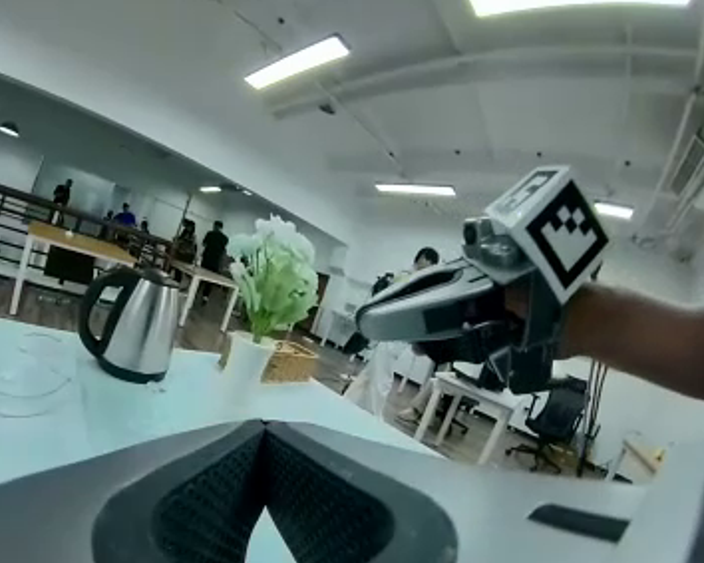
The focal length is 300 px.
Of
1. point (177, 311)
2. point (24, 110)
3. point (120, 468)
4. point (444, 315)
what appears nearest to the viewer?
point (120, 468)

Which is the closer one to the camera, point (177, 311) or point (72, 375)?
point (72, 375)

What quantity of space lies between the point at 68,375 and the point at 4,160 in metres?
4.71

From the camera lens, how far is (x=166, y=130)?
3.02 m

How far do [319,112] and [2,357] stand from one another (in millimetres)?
4404

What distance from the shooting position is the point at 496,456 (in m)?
3.10

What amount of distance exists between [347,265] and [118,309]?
5.83 metres

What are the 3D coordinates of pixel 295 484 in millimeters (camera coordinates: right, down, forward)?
(-15, 66, 86)

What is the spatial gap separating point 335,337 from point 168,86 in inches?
201.25

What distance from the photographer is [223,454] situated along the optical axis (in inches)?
2.97

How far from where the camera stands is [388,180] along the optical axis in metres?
5.26

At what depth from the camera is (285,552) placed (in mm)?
264

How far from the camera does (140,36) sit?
229.0 cm

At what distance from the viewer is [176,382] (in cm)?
52.6

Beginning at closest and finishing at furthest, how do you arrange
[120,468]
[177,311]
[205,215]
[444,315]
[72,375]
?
[120,468] → [444,315] → [72,375] → [177,311] → [205,215]

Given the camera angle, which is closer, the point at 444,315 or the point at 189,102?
the point at 444,315

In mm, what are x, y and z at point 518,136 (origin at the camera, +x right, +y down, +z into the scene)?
(2066, -1681, 3410)

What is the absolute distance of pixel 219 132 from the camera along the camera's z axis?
361.6cm

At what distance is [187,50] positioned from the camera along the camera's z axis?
272.5 centimetres

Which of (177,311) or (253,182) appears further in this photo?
(253,182)

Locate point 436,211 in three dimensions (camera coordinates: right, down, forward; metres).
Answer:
(1.588, -1.267, 5.668)

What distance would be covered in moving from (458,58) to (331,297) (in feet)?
15.24

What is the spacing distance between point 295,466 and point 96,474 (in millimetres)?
59
